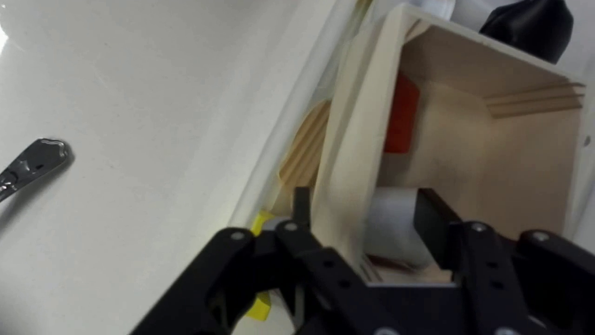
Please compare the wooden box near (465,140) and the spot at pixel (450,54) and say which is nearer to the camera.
Looks like the spot at pixel (450,54).
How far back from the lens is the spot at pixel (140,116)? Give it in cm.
22.4cm.
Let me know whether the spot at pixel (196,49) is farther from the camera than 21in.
no
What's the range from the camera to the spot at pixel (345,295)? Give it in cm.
It's 8.2cm away.
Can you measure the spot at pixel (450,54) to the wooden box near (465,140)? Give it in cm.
Around 7.9cm, point to point.
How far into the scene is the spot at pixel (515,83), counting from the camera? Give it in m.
I'd say 0.221m.
